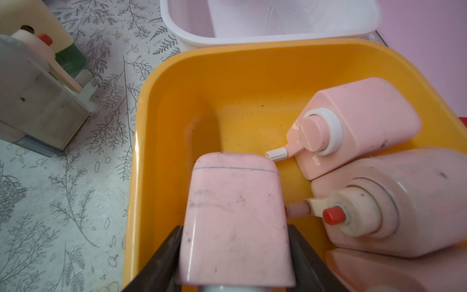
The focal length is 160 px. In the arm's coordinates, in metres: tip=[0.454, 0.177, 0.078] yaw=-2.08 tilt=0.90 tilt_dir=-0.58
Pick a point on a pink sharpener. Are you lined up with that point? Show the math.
Pink sharpener: at (237, 220)
Spot straight below the gripper: (231, 236)
Error right in the picture ≈ 0.001 m
Error up in the picture ≈ 0.008 m
Picture right, in the arm's axes = (cos(yaw), sin(yaw)) = (cos(-2.08), sin(-2.08)) = (-0.487, -0.873)
Picture up, in the arm's axes = (-sin(yaw), cos(yaw)) = (0.873, -0.487)
Move = error right × picture right + error up × picture up = 0.001 × (-0.487, -0.873) + 0.008 × (0.873, -0.487) = (0.006, -0.005) m
Target = tip + move = (0.454, 0.177) + (0.006, -0.005) = (0.460, 0.172) m
Length of the move = √(0.006² + (-0.005)²) = 0.008 m
Lined up (within 0.02 m)? 0.008 < 0.02, so yes
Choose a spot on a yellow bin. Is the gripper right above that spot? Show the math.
Yellow bin: at (176, 75)
Spot straight below the gripper: (231, 236)
Error right in the picture ≈ -0.048 m
Error up in the picture ≈ 0.115 m
Picture right, in the arm's axes = (cos(yaw), sin(yaw)) = (cos(-2.08), sin(-2.08)) = (-0.487, -0.873)
Picture up, in the arm's axes = (-sin(yaw), cos(yaw)) = (0.873, -0.487)
Move = error right × picture right + error up × picture up = -0.048 × (-0.487, -0.873) + 0.115 × (0.873, -0.487) = (0.124, -0.014) m
Target = tip + move = (0.454, 0.177) + (0.124, -0.014) = (0.578, 0.163) m
Length of the move = √(0.124² + (-0.014)²) = 0.125 m
Lined up (within 0.02 m)? 0.125 ≥ 0.02, so no
